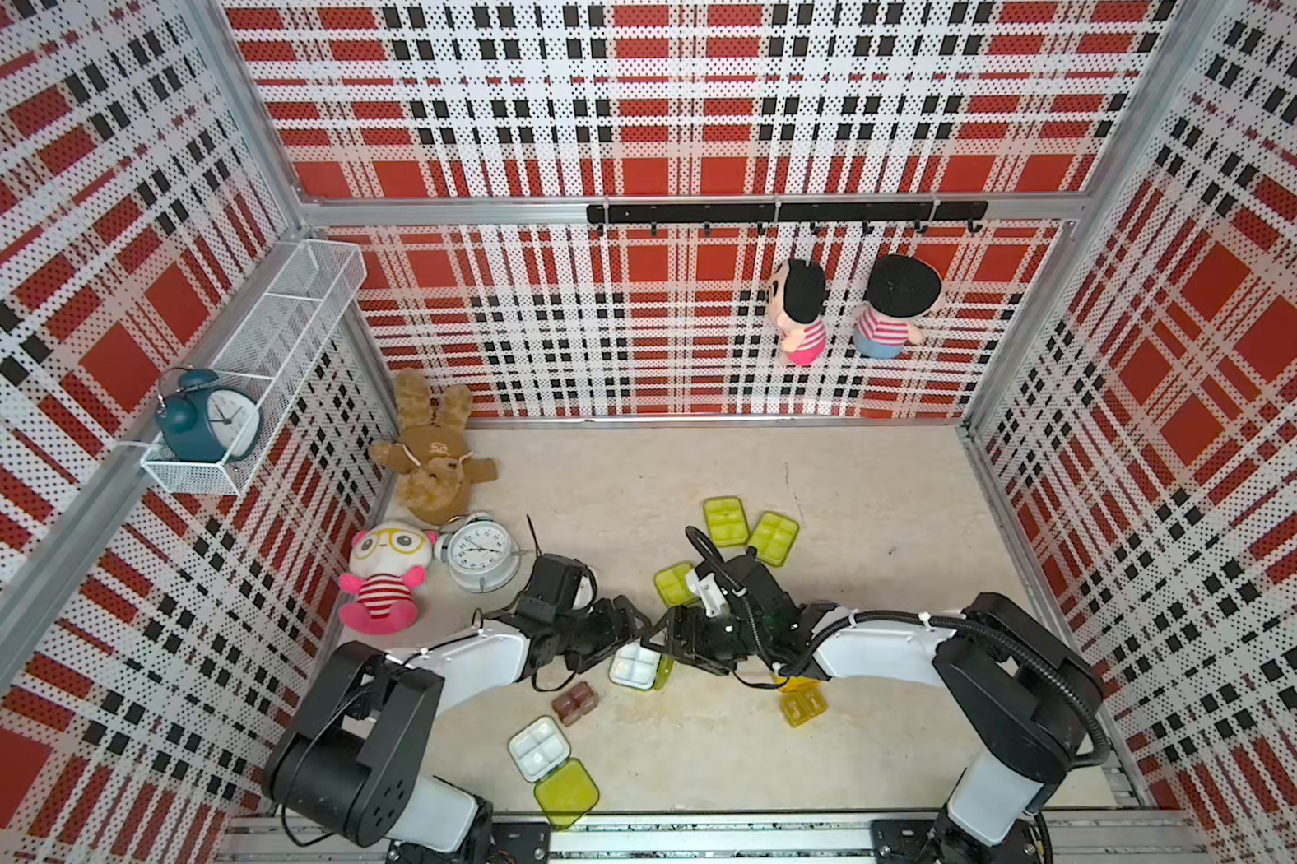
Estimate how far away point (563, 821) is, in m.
0.78
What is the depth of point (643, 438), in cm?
122.0
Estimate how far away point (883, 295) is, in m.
0.96
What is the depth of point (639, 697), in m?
0.89
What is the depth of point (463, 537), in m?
1.01
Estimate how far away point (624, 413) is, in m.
1.29
